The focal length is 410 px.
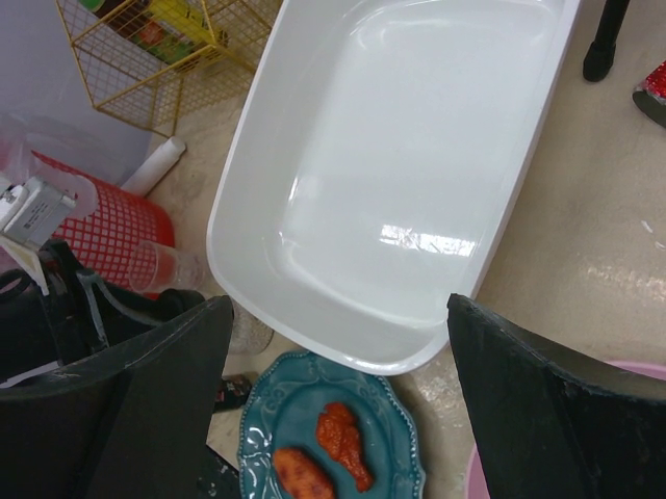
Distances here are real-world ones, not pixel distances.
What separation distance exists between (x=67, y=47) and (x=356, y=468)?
70.4cm

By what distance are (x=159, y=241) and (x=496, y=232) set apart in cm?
46.5

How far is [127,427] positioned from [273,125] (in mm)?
386

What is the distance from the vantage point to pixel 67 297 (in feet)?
0.89

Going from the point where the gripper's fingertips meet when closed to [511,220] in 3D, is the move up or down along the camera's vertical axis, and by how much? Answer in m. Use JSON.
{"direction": "up", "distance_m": 0.045}

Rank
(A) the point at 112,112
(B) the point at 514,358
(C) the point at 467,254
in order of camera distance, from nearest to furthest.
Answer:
(B) the point at 514,358 → (C) the point at 467,254 → (A) the point at 112,112

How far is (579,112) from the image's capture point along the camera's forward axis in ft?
0.99

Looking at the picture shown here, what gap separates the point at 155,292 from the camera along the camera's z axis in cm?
49.3

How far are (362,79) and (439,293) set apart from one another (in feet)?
0.79

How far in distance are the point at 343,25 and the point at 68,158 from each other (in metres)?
0.37

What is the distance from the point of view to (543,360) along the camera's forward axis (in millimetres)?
84

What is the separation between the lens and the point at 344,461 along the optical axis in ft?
1.10

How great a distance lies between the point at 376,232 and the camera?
38.6cm

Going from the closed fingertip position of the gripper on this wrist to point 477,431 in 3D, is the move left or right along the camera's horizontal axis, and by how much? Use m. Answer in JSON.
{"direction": "right", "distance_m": 0.040}

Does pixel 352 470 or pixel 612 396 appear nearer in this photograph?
pixel 612 396

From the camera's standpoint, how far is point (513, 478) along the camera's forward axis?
0.301 feet

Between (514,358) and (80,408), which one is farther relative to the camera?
(514,358)

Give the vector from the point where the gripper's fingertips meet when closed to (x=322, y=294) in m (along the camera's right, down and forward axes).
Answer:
(-0.018, 0.020, 0.255)

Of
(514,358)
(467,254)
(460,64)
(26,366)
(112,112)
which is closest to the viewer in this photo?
(514,358)

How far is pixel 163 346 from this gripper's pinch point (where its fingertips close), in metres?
0.07

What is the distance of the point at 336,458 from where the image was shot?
1.106 ft

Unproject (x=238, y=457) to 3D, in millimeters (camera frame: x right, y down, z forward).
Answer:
(-103, 203, 408)

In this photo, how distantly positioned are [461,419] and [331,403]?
109 mm

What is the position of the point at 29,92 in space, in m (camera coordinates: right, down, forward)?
(-0.451, -0.237, 0.585)

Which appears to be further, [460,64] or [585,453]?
[460,64]

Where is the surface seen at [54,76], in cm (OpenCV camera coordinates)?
(-42.8, -26.8, 60.3)

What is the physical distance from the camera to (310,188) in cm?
44.2
